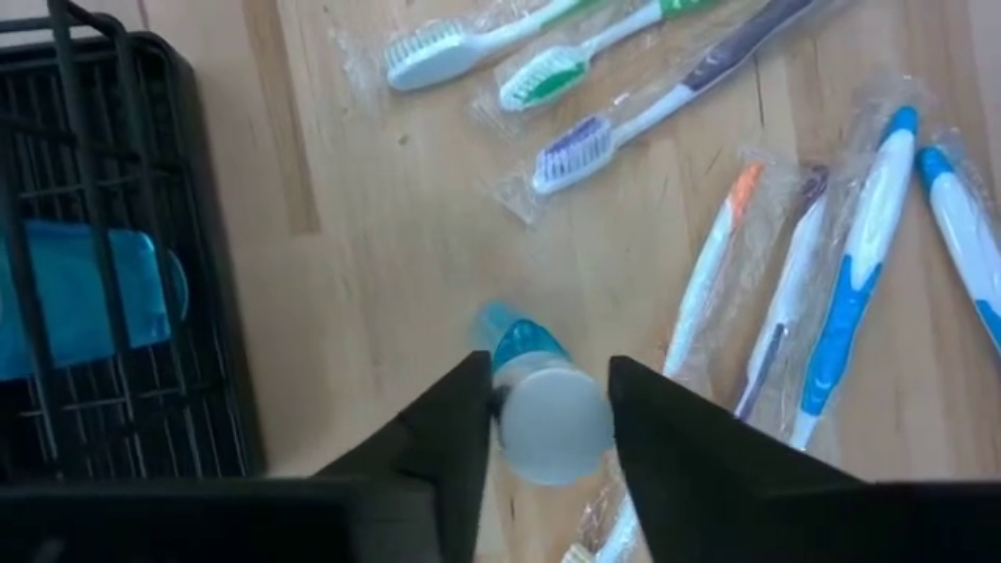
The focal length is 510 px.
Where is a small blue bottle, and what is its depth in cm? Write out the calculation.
Location: (551, 404)
Edge pixels: (495, 402), (590, 378)
Apparent size = √((590 - 495)² + (402 - 378)²) = 98 px
Actual size ≈ 1.8 cm
Distance from the camera = focal length · actual size / apparent size = 510 · 1.8 / 98 = 9.4 cm
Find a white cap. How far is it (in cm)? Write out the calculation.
Location: (557, 435)
Edge pixels: (556, 368), (556, 485)
Apparent size = 485 - 368 = 117 px
Actual size ≈ 2.2 cm
Distance from the camera = focal length · actual size / apparent size = 510 · 2.2 / 117 = 9.6 cm
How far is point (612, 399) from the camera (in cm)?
9.9
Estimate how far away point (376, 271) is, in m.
0.178
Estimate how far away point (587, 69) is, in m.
0.177
